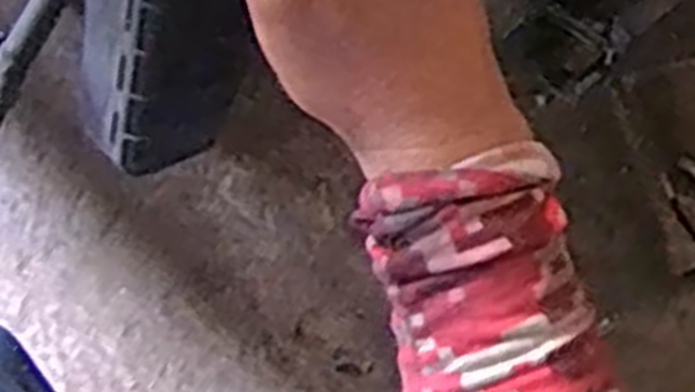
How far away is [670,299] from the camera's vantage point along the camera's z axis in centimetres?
93.4

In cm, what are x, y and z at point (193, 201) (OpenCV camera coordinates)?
(-14.1, 0.5, 103.0)

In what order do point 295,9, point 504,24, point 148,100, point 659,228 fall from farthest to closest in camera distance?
point 659,228 → point 504,24 → point 148,100 → point 295,9

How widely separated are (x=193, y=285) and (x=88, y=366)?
0.112m

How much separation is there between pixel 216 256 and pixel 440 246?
714 mm

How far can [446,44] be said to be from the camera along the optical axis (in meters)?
0.302

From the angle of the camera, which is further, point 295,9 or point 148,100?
point 148,100

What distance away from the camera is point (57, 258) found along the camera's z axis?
3.344 feet

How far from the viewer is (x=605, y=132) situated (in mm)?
991

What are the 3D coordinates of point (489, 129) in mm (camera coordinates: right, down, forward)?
(40, -19, 312)

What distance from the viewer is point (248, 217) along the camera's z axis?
3.356ft

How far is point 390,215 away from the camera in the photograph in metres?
0.310

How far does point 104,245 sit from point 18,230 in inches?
3.32

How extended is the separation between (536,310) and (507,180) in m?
0.038

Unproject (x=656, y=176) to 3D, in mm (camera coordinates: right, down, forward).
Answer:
(273, -18, 972)

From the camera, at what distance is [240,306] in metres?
0.979

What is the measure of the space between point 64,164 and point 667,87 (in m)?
0.564

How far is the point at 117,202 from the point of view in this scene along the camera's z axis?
1.036 metres

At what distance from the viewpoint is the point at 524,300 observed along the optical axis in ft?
1.015

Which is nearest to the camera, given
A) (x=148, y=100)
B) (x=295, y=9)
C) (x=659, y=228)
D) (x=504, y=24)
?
(x=295, y=9)

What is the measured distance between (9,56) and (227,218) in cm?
65.6

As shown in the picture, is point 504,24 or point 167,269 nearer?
point 504,24
